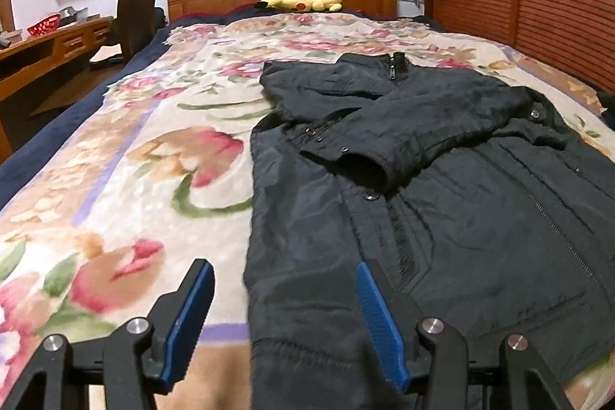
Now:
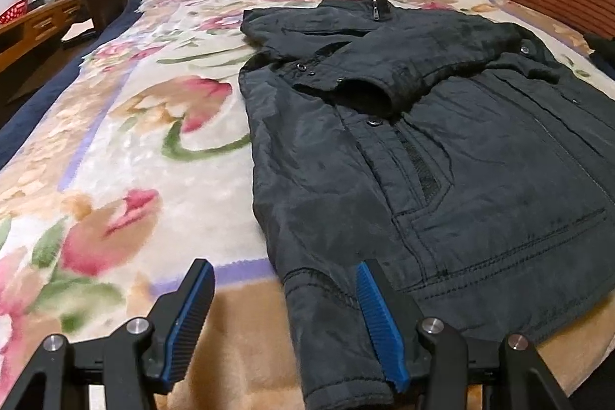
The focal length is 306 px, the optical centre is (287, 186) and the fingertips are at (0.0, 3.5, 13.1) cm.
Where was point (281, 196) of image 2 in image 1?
[267, 269]
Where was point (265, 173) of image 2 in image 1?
[257, 245]
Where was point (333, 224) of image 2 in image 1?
[308, 302]
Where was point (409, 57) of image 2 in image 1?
[413, 128]
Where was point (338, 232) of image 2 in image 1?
[311, 310]
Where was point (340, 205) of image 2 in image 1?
[319, 285]
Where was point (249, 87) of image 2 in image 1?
[258, 150]
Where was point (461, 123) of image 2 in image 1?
[453, 202]
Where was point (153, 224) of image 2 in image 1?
[156, 276]
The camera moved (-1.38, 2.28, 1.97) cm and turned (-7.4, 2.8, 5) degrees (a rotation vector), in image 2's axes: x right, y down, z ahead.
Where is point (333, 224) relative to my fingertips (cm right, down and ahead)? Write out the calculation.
Match in image 1: (308, 302)
Lens distortion: small
Without the rotation = (308, 302) rotated by (7.4, -2.8, -5) degrees = (300, 257)
Parallax in x = 300 − 333 = -33 px
Pixels from centre = 300 − 287 = 13 px
Depth = (focal length × move right − pixels from centre × move ahead) ÷ parallax = (306 × (-1.38) − 13 × 1.97) ÷ (-33) = (-422.28 − 25.61) ÷ (-33) = -447.89 ÷ (-33) = 13.6 cm
Right of the camera = (x − centre x) × depth ÷ focal length = (333 − 287) × 13.6 ÷ 306 = 2.0 cm
Down from the camera = (y − centre y) × depth ÷ focal length = (224 − 186) × 13.6 ÷ 306 = 1.7 cm
Offset = (right, down, depth) − fingertips = (2.0, 1.7, 13.6) − (0.0, 3.5, 13.1) = (2.0, -1.8, 0.5) cm
Is that point where the fingertips would close? maybe
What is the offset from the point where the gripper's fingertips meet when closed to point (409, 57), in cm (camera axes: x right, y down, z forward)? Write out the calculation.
Match in image 1: (413, 128)
Lens distortion: too large to triangulate
Depth by eye ≈ 27.8 cm
Right of the camera ≈ 12.6 cm
Down from the camera ≈ -13.3 cm
Offset = (right, down, depth) − fingertips = (12.6, -13.3, 27.8) − (0.0, 3.5, 13.1) = (12.6, -16.8, 14.7) cm
Is that point where the fingertips would close? no
